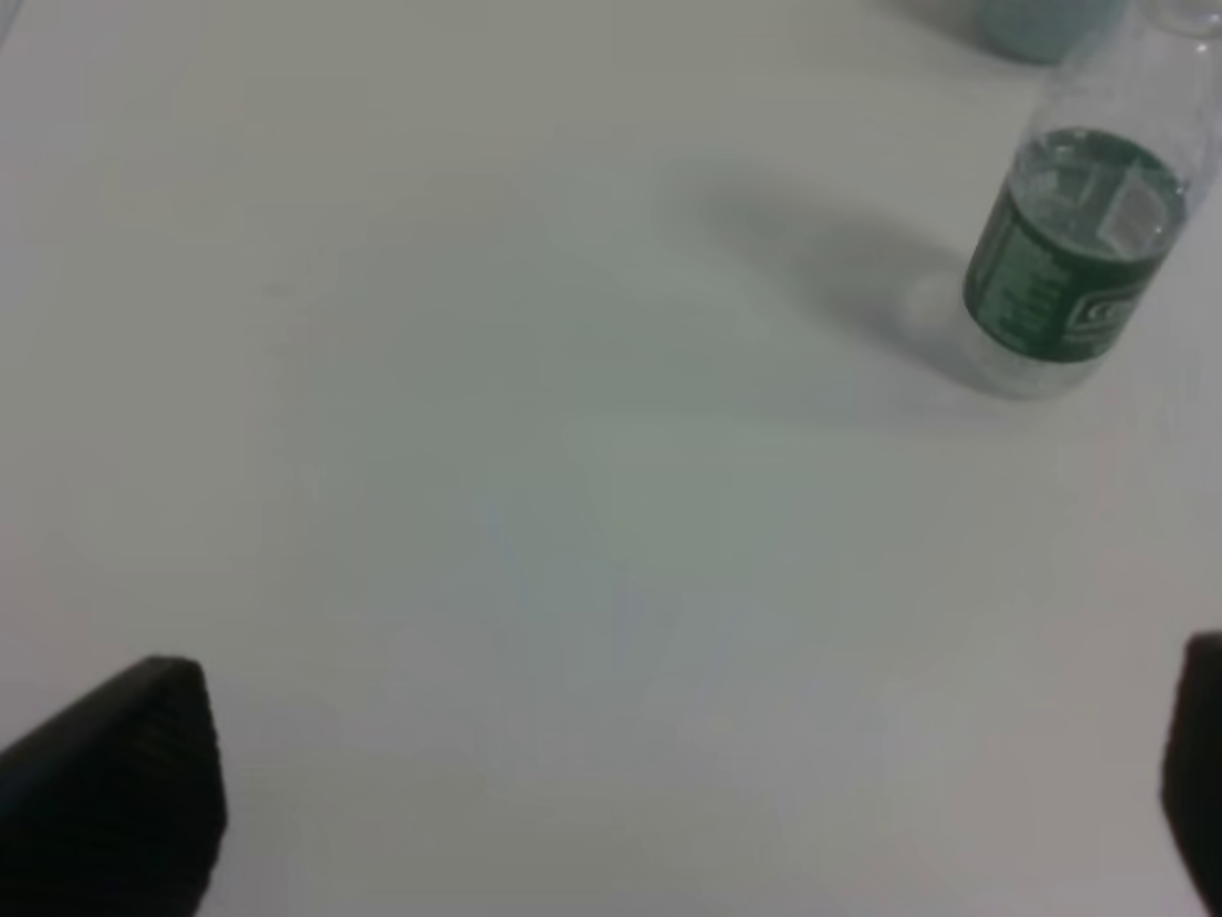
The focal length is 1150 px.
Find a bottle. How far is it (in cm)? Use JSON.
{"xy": [1070, 258], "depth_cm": 37.6}
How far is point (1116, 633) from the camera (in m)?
0.376
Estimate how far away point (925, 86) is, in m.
0.555
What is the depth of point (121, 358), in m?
0.422
